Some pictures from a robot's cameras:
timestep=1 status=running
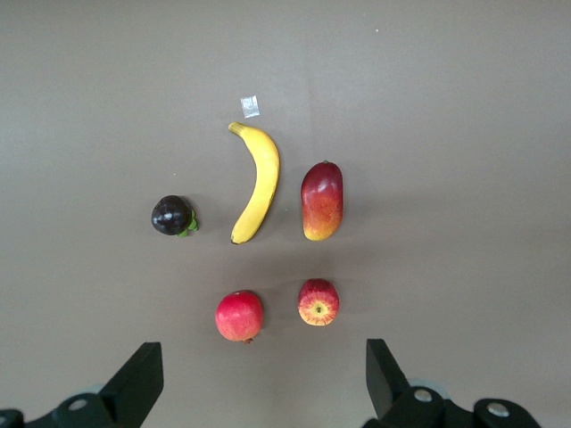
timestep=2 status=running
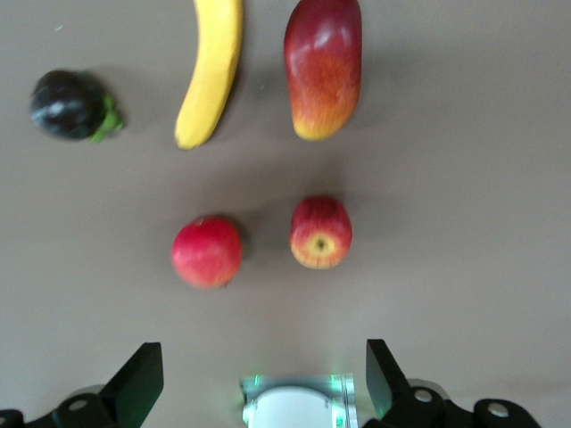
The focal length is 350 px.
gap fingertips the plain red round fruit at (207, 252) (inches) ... 8.8
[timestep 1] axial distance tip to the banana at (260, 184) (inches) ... 14.5
